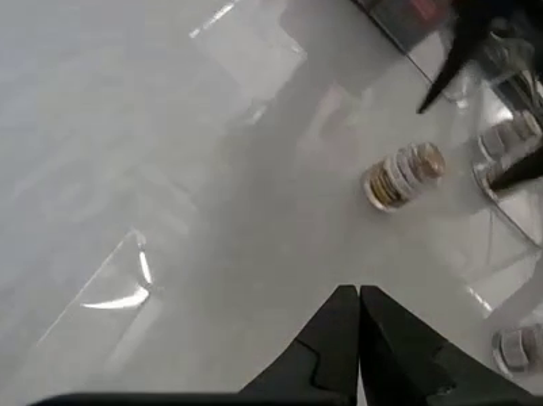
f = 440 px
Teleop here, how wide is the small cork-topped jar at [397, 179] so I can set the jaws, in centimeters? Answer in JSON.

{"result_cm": 3.6}

